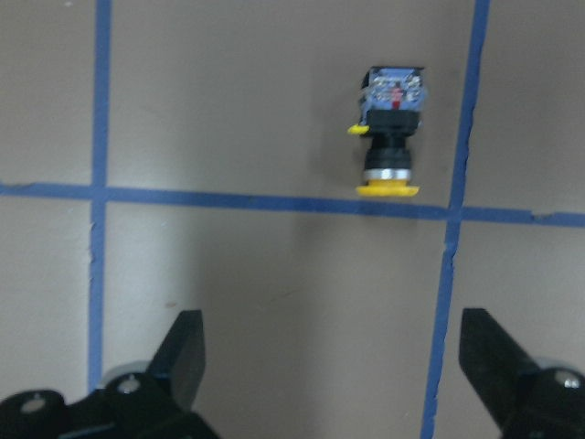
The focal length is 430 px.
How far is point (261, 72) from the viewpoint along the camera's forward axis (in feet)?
0.899

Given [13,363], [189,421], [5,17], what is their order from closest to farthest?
[189,421] < [5,17] < [13,363]

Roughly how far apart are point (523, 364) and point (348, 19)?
23.3 cm

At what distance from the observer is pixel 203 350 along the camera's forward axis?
0.484ft

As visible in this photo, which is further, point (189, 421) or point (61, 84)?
point (61, 84)

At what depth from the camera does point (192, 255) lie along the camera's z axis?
28.8cm

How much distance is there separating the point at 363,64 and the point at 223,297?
18.1 centimetres

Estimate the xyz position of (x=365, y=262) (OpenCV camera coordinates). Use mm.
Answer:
(45, 30, 295)

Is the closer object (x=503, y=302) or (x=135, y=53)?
(x=135, y=53)

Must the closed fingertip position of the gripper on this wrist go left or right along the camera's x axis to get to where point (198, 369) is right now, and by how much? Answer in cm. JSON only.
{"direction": "left", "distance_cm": 4.4}

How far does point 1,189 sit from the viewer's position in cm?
27.7

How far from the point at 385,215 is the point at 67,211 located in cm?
21.1

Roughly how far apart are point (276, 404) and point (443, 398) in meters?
0.122

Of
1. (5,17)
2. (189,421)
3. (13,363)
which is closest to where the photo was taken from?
(189,421)

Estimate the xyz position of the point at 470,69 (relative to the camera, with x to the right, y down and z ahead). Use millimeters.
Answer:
(112, -97, 280)

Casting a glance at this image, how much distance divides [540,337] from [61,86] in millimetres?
368

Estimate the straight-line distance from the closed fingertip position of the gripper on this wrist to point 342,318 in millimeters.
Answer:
145

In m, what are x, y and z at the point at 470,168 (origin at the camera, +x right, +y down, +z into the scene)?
(0.115, -0.033, 0.289)

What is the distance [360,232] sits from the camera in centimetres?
29.2

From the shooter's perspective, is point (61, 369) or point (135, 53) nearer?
point (135, 53)

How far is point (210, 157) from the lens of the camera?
28.0cm

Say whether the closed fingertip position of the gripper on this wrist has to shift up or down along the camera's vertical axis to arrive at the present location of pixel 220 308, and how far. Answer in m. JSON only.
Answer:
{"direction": "down", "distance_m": 0.024}

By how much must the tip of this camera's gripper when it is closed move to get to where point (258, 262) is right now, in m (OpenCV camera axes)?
(-0.040, -0.009, 0.132)

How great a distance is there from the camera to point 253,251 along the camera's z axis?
11.42 inches

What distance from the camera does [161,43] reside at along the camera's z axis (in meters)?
0.269

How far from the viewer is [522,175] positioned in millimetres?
291

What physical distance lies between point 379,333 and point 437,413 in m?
0.077
